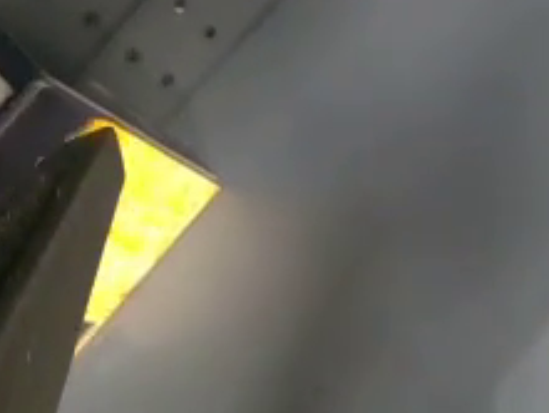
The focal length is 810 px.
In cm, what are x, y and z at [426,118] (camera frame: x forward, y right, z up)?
(28.0, 5.4, 3.1)

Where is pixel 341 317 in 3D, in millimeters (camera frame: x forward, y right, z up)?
(274, 24, -37)

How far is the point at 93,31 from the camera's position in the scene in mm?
275

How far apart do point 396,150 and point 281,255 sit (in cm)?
5.4

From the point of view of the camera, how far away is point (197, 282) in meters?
0.296

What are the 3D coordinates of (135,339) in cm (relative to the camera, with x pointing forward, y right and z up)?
(29.9, -4.9, -4.8)

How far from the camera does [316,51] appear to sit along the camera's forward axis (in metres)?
0.302

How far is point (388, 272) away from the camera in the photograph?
10.70 inches

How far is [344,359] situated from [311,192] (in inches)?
2.35

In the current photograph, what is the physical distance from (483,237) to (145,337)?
0.412ft

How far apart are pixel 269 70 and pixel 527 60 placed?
0.315 ft

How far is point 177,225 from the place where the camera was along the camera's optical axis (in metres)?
0.301

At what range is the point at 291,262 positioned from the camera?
0.935 ft

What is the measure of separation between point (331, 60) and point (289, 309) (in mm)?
92

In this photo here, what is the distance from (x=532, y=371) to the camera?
0.803 feet

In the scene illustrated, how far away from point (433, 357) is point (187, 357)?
0.287 ft

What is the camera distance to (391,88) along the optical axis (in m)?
0.287

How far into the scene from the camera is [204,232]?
300 millimetres
